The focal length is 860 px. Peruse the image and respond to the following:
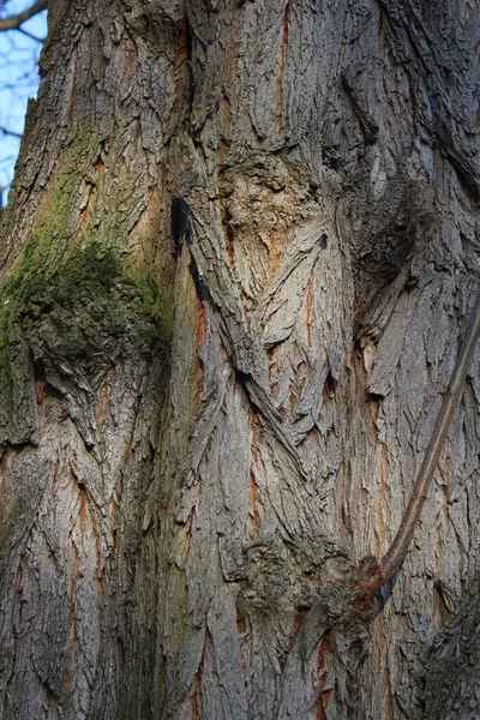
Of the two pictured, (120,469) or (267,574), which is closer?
(267,574)

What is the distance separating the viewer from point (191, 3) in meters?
2.23

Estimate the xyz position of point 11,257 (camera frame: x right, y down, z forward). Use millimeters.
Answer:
(-605, -271, 2273)

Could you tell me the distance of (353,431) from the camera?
2.00 m

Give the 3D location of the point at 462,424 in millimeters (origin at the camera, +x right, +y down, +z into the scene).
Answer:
(526, 152, 2031)

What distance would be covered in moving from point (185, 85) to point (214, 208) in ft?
1.77

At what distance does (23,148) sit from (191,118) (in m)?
0.57

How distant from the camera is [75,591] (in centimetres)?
194

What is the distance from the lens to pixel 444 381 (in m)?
2.04

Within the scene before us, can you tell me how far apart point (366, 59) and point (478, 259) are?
0.57m

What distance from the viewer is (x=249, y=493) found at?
70.0 inches

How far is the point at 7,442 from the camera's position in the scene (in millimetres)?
2059

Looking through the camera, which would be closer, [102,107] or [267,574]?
[267,574]

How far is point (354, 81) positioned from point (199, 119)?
387mm

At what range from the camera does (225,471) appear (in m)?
1.79

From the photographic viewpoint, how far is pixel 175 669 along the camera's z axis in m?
1.70

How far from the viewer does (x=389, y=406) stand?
2018mm

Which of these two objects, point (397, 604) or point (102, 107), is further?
point (102, 107)

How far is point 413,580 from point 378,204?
33.9 inches

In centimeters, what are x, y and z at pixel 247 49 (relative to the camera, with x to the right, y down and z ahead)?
(2, -74, 205)

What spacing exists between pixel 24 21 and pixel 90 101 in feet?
13.3
